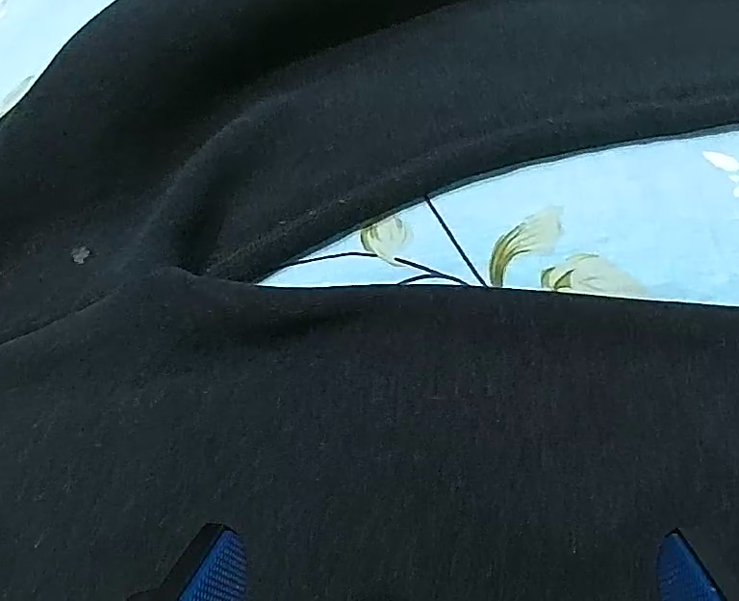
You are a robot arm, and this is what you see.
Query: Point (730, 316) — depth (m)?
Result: It's 0.164 m away.
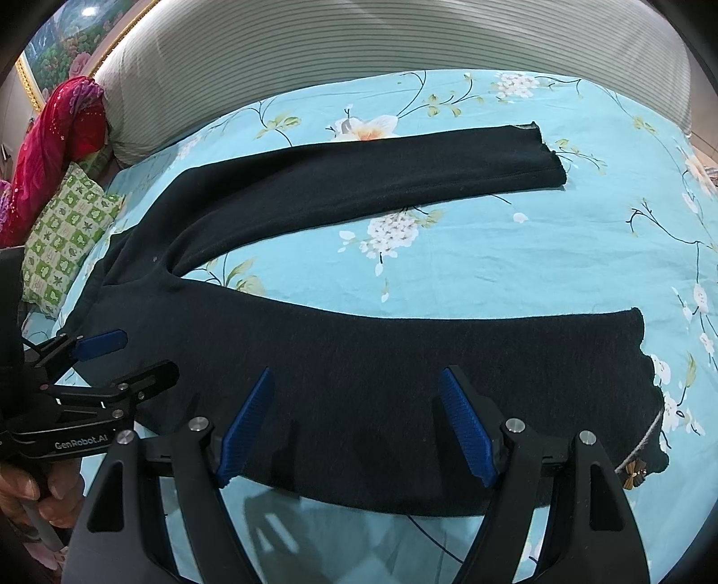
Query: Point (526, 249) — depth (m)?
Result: It's 0.158 m away.
